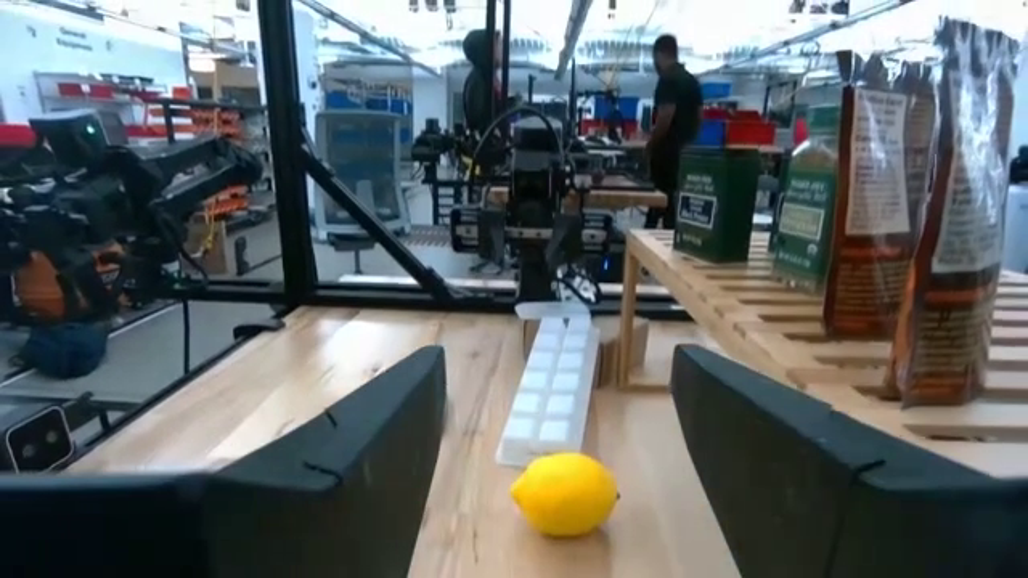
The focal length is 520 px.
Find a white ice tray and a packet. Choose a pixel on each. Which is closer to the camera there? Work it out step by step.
White ice tray: at (543, 431), depth ~ 41.3 cm
Packet: at (887, 126), depth ~ 21.7 cm
Comparison: 21.7 < 41.3
Closer: packet
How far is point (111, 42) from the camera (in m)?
3.664
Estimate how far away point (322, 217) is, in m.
2.813
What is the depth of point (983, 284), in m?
0.171
